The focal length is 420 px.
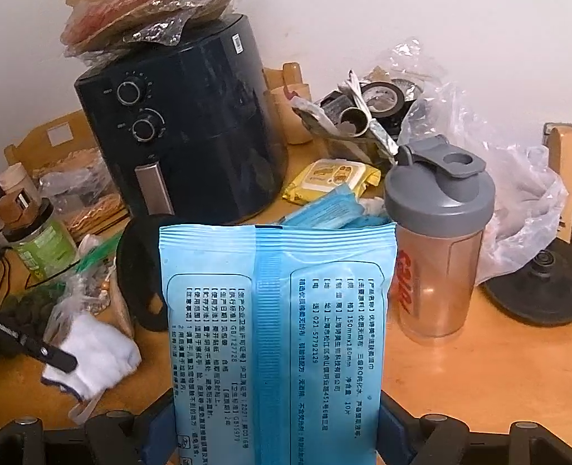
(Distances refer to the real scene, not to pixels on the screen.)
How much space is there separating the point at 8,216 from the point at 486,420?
2.130 ft

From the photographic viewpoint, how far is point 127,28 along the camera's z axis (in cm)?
41.0

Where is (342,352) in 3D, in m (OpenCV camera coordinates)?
(0.016, 0.034, 0.116)

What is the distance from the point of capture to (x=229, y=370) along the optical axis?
11.5cm

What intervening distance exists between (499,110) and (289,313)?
848mm

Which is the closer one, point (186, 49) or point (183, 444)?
point (183, 444)

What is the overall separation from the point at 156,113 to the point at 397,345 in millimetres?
381

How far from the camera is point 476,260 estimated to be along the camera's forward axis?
319 mm

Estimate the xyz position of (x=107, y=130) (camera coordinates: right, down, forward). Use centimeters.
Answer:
(-23.2, -14.1, 50.8)

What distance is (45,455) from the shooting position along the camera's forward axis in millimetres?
69

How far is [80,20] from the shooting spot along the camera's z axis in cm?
38.9

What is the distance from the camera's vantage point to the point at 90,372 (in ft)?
1.116

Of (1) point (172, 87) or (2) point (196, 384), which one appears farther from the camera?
(1) point (172, 87)

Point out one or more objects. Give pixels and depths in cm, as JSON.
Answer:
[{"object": "shaker bottle", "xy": [439, 245], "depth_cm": 29.7}, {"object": "dark air fryer", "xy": [183, 133], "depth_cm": 50.1}, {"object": "upright blue wipes pack", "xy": [278, 356], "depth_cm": 11.5}, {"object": "green jar", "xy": [44, 245], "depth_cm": 56.1}]

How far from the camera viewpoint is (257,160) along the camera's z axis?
57.2 centimetres

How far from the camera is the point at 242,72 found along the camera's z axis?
1.699 feet

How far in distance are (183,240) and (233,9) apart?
0.507 meters

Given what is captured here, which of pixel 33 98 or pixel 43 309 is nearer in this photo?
pixel 43 309
